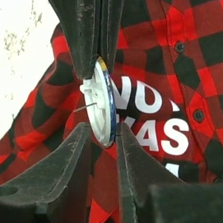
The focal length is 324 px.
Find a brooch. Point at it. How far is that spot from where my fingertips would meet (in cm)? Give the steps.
Where the fingertips would meet: pixel (102, 130), depth ≈ 14.9 cm
Brooch: pixel (102, 101), depth ≈ 13.3 cm
Forward = object depth − fingertip depth = 13.3 − 14.9 = -1.6 cm
Right of the fingertips ≈ 0.1 cm
Down from the fingertips ≈ -1.4 cm
Total distance = √(forward² + right² + down²) = √((-1.6)² + 0.1² + (-1.4)²) = 2.1 cm
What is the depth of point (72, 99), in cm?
29.4
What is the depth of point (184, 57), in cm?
38.0
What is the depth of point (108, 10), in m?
0.12
